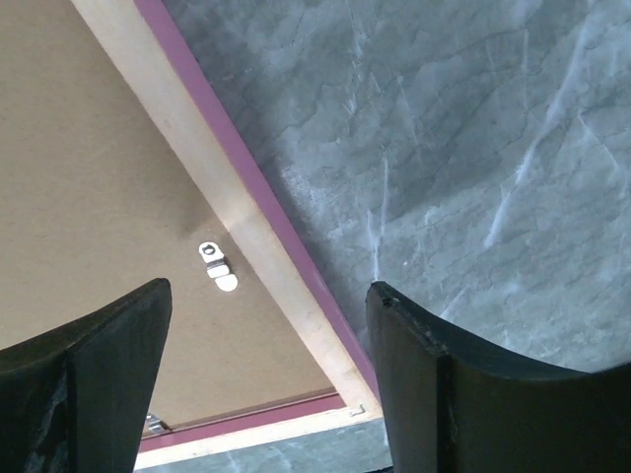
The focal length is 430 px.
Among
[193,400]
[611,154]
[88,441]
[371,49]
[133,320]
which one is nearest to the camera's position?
[88,441]

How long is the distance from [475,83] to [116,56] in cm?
10.9

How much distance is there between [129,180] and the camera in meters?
0.150

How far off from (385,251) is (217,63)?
0.315 ft

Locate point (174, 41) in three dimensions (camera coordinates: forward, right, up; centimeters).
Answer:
(12.4, -4.2, 5.8)

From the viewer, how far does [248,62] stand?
13.5 cm

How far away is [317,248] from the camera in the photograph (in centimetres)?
17.6

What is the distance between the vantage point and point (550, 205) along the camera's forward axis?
0.165 metres

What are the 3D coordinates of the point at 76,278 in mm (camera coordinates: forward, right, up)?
(173, -101, -18)

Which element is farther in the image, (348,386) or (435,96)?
(348,386)

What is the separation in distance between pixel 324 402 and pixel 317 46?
0.162 meters

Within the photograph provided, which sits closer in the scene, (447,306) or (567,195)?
(567,195)

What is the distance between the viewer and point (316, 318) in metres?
0.172

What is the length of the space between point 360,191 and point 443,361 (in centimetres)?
9.1

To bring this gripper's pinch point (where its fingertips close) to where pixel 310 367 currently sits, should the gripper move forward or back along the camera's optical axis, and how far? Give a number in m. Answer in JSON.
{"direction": "forward", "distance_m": 0.054}

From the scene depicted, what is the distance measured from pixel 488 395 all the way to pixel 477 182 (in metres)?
0.111

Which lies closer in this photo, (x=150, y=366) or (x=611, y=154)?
(x=150, y=366)

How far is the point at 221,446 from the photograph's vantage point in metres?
0.231

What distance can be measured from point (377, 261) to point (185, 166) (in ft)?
0.286

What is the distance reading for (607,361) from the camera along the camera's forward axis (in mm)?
213

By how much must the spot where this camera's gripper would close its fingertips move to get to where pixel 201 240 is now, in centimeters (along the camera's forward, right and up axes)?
(1.5, -2.8, 1.6)

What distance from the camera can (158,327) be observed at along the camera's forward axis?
131 mm

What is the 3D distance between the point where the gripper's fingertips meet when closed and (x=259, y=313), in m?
0.039

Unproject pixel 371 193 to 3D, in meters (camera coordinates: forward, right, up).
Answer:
(0.162, 0.020, 0.016)

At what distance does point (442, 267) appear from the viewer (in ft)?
0.596

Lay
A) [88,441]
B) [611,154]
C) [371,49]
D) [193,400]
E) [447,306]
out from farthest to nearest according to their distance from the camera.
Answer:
[193,400]
[447,306]
[611,154]
[371,49]
[88,441]

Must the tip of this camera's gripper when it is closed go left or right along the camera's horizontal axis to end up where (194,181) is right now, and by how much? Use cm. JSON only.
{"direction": "left", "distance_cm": 2.3}
